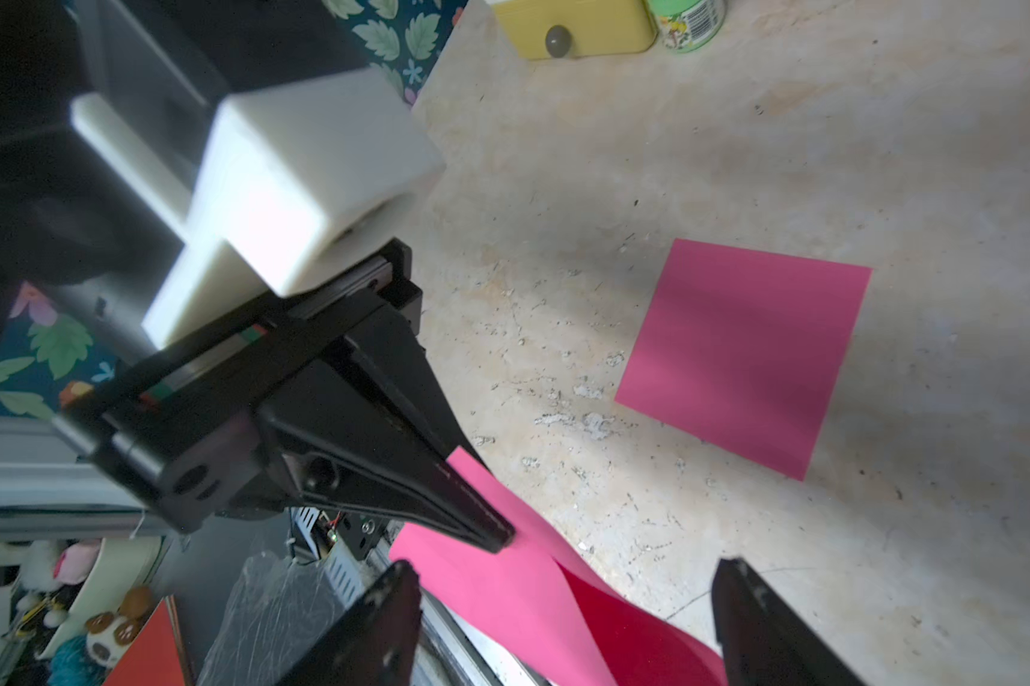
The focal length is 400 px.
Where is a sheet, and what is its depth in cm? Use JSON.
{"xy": [523, 600], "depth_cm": 12.5}
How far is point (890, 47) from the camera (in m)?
0.31
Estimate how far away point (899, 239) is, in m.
0.27
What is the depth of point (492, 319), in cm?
44.0
